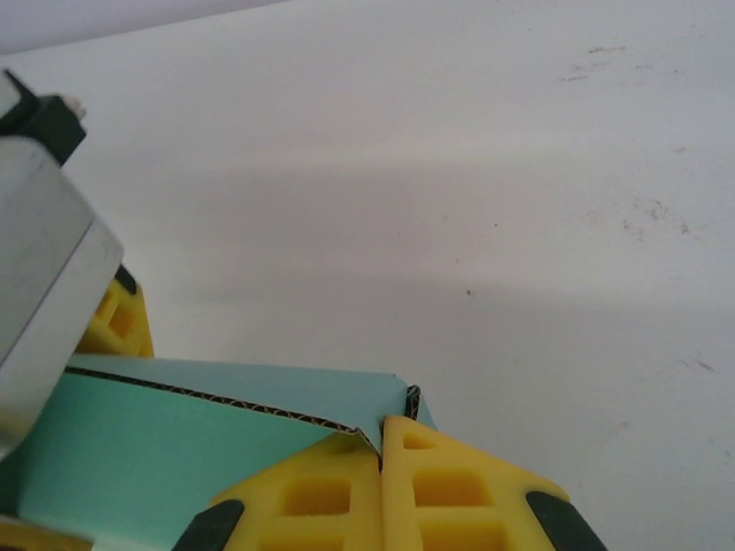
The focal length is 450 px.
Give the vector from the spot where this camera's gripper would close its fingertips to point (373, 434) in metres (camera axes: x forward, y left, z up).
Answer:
(-0.011, 0.000, 0.006)

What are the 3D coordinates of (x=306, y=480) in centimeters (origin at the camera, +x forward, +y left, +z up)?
(7.1, 1.0, -3.3)

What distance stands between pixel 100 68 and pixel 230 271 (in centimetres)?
37.9

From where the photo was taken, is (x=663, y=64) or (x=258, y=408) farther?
(x=663, y=64)

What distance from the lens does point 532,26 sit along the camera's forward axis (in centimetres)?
32.3

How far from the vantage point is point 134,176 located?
365 millimetres

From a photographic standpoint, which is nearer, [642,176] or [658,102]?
[642,176]

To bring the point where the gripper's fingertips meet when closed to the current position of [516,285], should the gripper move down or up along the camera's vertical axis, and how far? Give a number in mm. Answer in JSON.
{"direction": "up", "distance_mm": 30}

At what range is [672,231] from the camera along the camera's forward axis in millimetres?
214

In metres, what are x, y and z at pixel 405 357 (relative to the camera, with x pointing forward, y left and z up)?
(0.218, -0.018, -0.040)

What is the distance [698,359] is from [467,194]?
0.137 m

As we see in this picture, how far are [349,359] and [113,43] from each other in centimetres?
51.8

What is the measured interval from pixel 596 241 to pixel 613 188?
0.035 metres

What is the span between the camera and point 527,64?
304 mm

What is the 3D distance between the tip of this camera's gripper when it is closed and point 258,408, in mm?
25

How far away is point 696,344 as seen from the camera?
18.5cm

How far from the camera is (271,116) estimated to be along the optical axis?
0.354 m

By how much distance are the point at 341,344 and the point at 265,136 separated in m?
0.193

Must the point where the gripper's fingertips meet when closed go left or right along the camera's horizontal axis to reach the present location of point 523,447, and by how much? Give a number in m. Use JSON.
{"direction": "right", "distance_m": 0.062}

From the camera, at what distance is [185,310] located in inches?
10.77

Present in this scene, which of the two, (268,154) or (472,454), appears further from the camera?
(268,154)

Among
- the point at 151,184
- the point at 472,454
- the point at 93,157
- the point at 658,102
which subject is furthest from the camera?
the point at 93,157

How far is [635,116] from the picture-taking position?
255 mm

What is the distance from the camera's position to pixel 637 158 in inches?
9.47

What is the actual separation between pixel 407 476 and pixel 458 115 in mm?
271

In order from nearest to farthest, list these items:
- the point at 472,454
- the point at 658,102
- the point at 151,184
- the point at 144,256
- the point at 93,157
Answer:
the point at 472,454, the point at 658,102, the point at 144,256, the point at 151,184, the point at 93,157

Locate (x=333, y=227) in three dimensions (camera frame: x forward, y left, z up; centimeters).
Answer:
(27.5, 2.2, 2.9)
